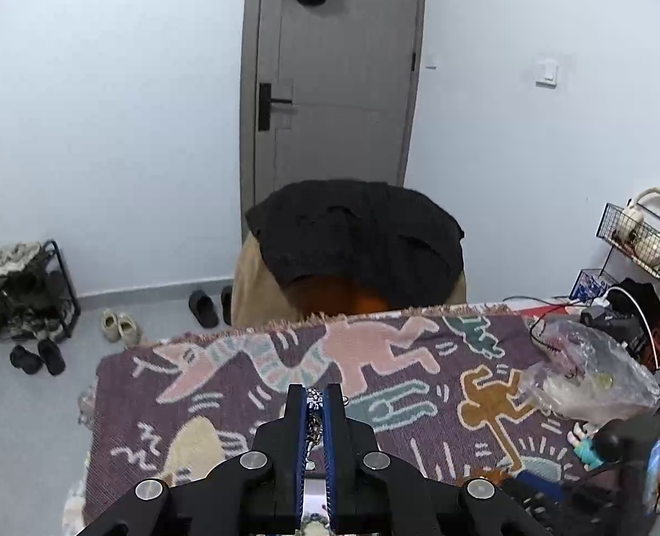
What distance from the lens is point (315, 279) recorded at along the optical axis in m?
0.681

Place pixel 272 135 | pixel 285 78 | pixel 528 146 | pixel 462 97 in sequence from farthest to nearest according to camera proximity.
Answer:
pixel 272 135
pixel 285 78
pixel 462 97
pixel 528 146

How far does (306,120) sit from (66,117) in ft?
3.822

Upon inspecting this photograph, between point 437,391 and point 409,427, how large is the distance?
0.085m

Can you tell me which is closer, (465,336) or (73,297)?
(465,336)

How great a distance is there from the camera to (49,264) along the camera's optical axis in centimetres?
130.2

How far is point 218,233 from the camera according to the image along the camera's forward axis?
1680 mm

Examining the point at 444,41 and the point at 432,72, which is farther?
the point at 432,72

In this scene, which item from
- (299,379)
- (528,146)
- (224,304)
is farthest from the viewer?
(224,304)

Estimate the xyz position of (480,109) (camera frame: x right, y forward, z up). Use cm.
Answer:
(62.1, 118.7, 66.4)

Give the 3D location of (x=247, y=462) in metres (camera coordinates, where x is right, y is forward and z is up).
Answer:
(-0.020, 0.071, -0.047)

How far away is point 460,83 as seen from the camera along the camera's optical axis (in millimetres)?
1263

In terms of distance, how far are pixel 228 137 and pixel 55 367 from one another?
4.553ft

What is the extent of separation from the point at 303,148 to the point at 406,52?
76.0cm

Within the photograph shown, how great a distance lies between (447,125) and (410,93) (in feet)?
1.121

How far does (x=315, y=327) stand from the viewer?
0.520 meters

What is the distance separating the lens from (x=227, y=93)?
1344 mm

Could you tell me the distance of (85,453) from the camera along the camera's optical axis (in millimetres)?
897

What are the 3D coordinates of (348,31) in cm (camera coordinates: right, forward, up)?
(10.2, 133.5, 114.4)

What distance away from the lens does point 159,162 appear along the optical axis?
1.387m

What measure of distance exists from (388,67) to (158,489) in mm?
1825

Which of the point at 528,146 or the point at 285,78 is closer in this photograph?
the point at 528,146

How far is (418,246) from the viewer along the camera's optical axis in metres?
0.713
